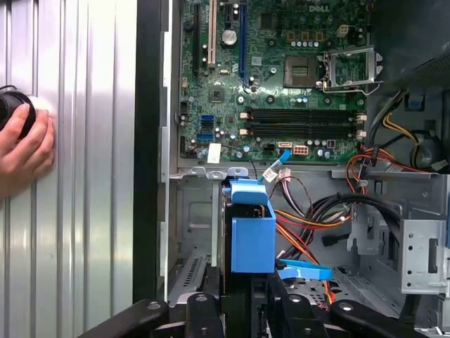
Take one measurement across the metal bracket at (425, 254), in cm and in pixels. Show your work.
Physical span ~ 6.0 cm
Edges: (425, 220), (425, 293)
Apparent span = 293 - 220 = 73 px
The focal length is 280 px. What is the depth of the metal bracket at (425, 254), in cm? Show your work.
Distance = focal length * physical span / apparent span = 280 * 6.0 / 73 = 23.0 cm
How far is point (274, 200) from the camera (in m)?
0.37
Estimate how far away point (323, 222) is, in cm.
33.2
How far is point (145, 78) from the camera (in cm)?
21.5
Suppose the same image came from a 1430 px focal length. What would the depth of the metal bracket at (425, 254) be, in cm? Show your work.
Distance = focal length * physical span / apparent span = 1430 * 6.0 / 73 = 117.5 cm
